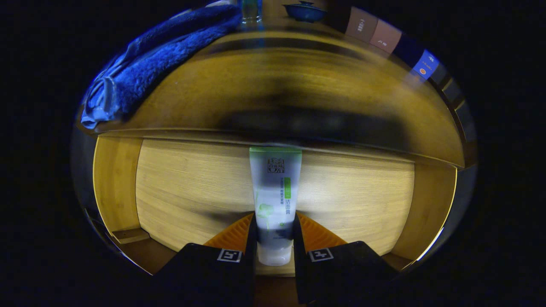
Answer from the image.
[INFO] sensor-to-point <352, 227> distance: 14.5 cm
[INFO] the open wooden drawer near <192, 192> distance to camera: 14.9 cm
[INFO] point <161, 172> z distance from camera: 15.2 cm
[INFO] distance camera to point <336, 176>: 14.3 cm
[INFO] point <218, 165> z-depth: 14.8 cm
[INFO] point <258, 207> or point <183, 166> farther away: point <183, 166>
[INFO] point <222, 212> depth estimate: 15.0 cm
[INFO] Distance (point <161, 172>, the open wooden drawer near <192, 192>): 6.6 cm
